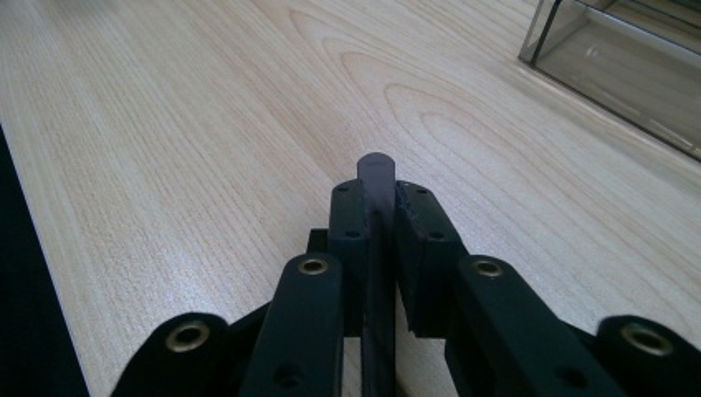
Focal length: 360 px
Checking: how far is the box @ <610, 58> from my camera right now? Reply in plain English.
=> Its depth is about 5.9 inches.
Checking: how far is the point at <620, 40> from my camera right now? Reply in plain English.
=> Its depth is about 6.1 inches.
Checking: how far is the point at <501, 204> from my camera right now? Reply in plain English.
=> Its depth is about 4.7 inches.
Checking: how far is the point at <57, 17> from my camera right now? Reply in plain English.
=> Its depth is about 7.7 inches.
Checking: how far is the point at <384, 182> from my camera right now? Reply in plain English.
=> Its depth is about 3.8 inches.
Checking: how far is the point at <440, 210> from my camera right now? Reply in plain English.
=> Its depth is about 3.2 inches.
